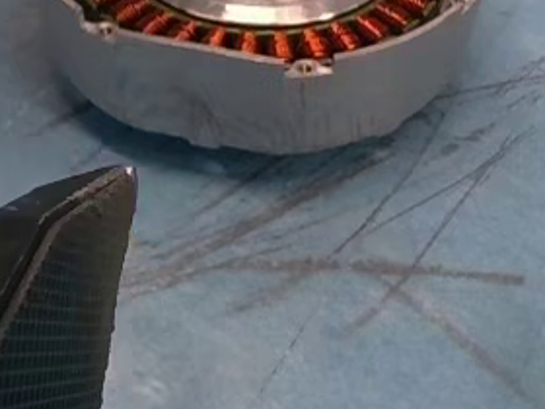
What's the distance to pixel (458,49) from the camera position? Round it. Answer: Pixel (458,49) has a depth from the camera of 15 centimetres.
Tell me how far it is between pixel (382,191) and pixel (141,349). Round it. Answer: Straight-line distance, pixel (382,191) to pixel (141,349): 5 centimetres.
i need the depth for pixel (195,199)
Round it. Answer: Along the camera's viewing axis, pixel (195,199) is 15 centimetres out.
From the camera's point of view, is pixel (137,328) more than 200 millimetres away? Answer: no
